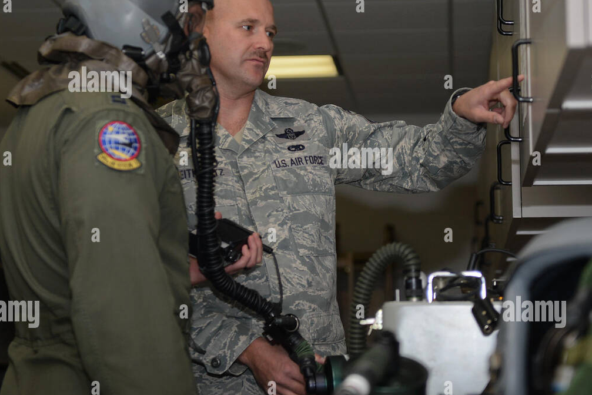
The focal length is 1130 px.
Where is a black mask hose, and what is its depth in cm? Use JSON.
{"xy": [210, 228], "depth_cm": 223.1}
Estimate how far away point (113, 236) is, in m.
1.71
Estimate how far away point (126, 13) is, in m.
1.93
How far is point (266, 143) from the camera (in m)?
2.72
